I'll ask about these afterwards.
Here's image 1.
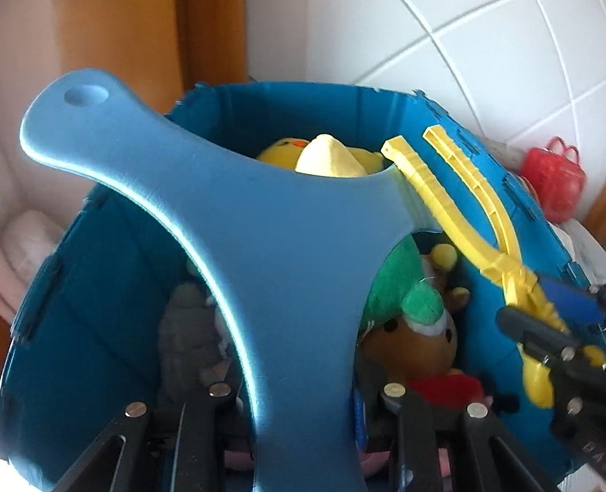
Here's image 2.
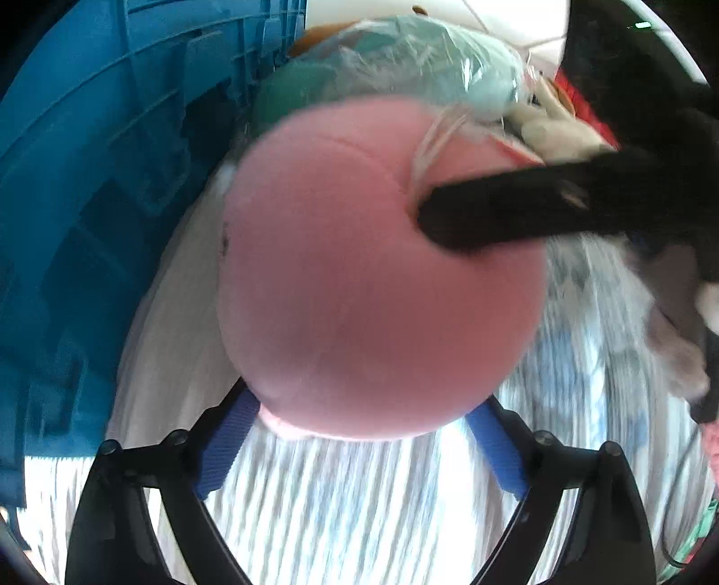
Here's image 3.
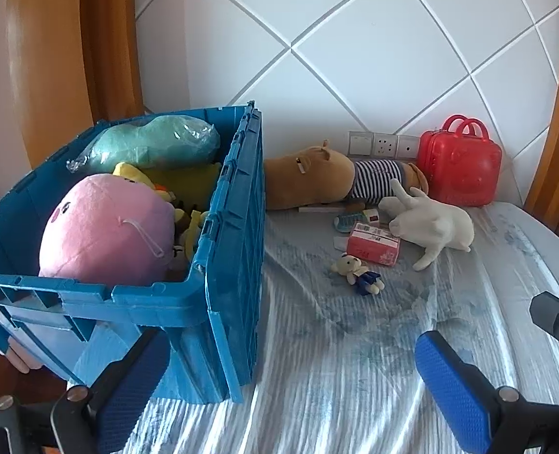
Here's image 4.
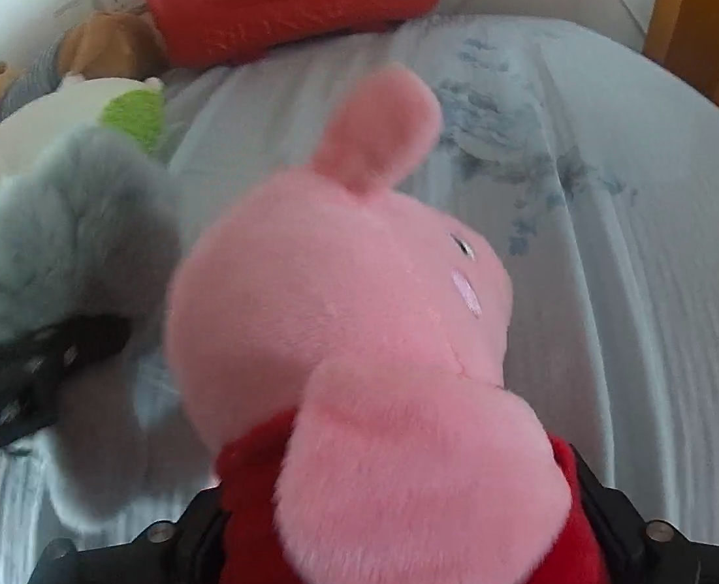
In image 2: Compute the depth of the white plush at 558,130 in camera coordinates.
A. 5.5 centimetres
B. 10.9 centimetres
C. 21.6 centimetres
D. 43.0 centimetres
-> C
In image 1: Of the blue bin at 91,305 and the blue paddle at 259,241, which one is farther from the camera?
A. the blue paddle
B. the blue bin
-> B
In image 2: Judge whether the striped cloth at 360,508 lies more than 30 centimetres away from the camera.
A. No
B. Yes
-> A
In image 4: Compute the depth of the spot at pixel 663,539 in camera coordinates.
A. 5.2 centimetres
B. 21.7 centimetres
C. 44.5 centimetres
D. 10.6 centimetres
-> A
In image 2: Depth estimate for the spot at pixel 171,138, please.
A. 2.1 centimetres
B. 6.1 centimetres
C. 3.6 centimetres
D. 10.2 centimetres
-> D
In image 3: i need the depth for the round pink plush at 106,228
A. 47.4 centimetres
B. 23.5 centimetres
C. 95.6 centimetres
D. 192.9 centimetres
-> B
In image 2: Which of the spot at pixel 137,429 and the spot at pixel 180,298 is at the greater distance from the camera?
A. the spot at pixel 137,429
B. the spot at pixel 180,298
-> B
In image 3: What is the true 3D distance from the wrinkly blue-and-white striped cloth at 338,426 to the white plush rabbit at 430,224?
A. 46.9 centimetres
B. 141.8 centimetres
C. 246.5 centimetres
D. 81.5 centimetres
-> A
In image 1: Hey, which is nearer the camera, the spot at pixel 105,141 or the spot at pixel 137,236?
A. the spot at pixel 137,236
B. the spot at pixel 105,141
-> B
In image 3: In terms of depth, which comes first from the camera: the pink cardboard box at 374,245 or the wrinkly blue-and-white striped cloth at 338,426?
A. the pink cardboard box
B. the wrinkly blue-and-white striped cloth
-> B
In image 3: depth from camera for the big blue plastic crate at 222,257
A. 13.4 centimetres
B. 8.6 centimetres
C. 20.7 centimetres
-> C
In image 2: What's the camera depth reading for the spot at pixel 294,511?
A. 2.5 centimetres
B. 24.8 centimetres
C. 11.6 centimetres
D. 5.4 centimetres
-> C
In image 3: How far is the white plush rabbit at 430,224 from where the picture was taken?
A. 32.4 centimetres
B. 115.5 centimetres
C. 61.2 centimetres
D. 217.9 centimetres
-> C
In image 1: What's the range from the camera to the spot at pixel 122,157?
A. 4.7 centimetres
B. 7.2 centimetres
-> B
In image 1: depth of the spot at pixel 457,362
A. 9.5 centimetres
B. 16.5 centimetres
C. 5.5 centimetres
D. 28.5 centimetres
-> D
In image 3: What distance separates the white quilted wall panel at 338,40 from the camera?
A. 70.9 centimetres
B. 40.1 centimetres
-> A
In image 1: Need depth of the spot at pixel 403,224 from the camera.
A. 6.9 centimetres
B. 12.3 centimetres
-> B
